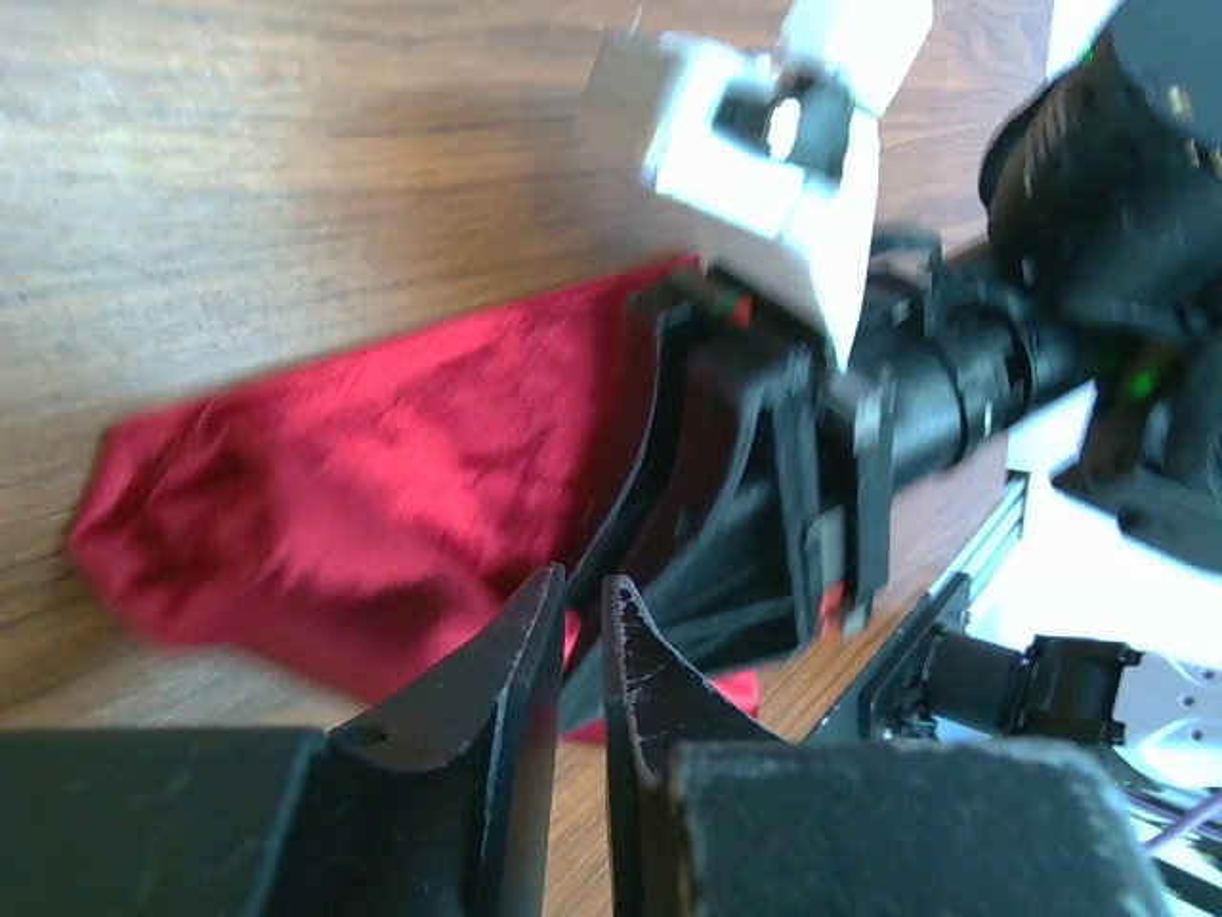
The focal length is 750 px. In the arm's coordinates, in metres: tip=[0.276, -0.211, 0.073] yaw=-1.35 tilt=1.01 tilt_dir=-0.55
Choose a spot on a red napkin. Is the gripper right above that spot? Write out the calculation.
Red napkin: at (333, 516)
Going straight down, the gripper lands at: (405, 528)
Offset right in the picture ≈ -0.021 m
Offset up in the picture ≈ 0.008 m
Picture right, in the arm's axes = (cos(yaw), sin(yaw)) = (cos(-1.35), sin(-1.35)) = (0.219, -0.976)
Picture up, in the arm's axes = (-sin(yaw), cos(yaw)) = (0.976, 0.219)
Move = offset right × picture right + offset up × picture up = -0.021 × (0.219, -0.976) + 0.008 × (0.976, 0.219) = (0.003, 0.022) m
New position = tip + move = (0.276, -0.211) + (0.003, 0.022) = (0.279, -0.189) m
Length of the move = √(0.003² + 0.022²) = 0.022 m
Lined up (within 0.02 m)? 0.022 ≥ 0.02, so no
